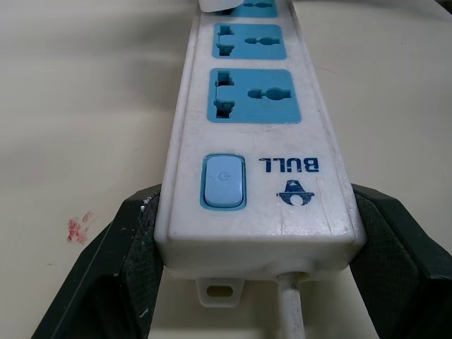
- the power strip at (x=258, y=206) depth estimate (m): 0.076
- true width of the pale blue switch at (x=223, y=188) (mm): 11
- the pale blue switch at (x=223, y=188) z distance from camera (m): 0.078
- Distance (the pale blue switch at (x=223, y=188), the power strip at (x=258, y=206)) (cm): 1.1
